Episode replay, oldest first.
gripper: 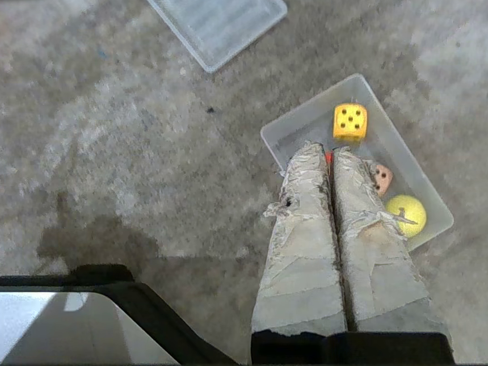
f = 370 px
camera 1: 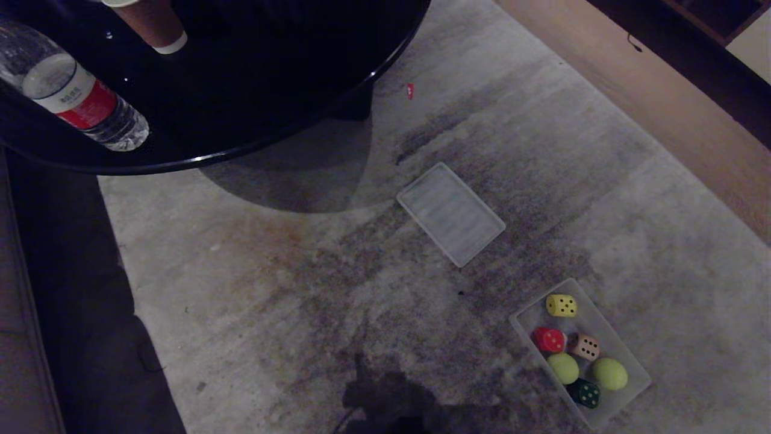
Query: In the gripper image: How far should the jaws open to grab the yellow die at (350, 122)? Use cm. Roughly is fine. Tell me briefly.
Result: The yellow die at (350, 122): about 5cm.
